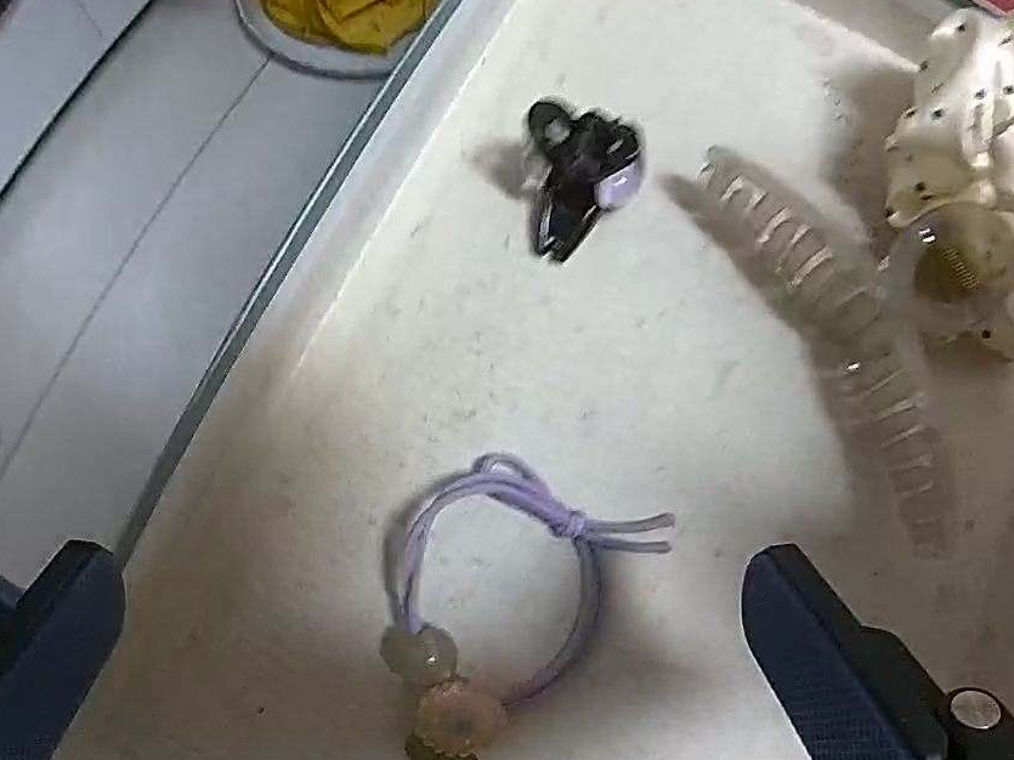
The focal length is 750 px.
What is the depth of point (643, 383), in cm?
17.1
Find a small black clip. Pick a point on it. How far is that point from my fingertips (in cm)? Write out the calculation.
Where the fingertips would meet: at (429, 530), depth ≈ 13.1 cm
Small black clip: at (589, 152), depth ≈ 16.6 cm
Ahead = object depth − fingertip depth = 16.6 − 13.1 = 3.5 cm
Right of the fingertips ≈ 3.6 cm
Down from the fingertips ≈ -7.7 cm
Total distance = √(ahead² + right² + down²) = √(3.5² + 3.6² + (-7.7)²) = 9.2 cm
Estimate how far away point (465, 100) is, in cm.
20.0
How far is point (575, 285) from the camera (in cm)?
18.0
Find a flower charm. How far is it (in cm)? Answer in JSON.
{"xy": [460, 716], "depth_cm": 14.4}
